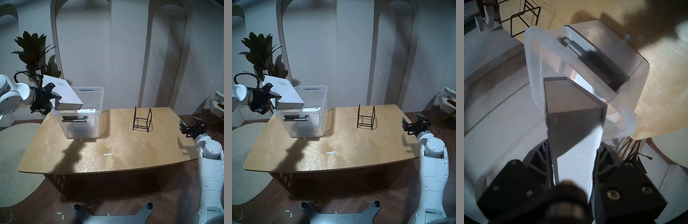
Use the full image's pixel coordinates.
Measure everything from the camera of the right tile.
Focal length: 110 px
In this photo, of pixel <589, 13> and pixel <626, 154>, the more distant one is pixel <626, 154>.
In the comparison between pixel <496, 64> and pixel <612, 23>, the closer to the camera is pixel <612, 23>.
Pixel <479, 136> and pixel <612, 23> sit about 158 centimeters from each other.
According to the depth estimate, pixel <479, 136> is 111 centimeters from the camera.
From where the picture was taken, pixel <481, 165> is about 101 centimeters away.
